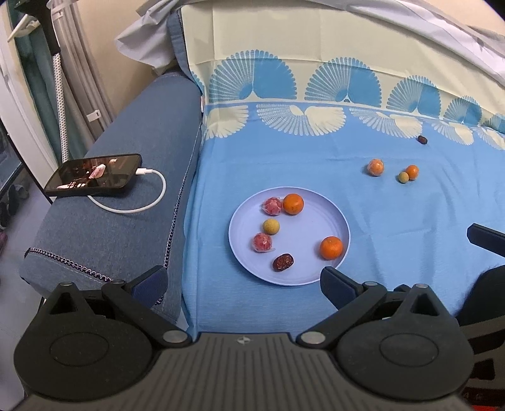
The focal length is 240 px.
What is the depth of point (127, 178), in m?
0.28
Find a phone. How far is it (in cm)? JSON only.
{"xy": [94, 178], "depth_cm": 27.4}
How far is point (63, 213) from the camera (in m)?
0.24
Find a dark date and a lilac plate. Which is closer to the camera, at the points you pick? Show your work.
Dark date: pixel (283, 261), depth ≈ 34.1 cm
Lilac plate: pixel (331, 218), depth ≈ 39.9 cm
Compare the depths: 34.1 < 39.9
Closer: dark date
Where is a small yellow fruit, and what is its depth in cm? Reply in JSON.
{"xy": [271, 226], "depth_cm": 38.7}
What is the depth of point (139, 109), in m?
0.46
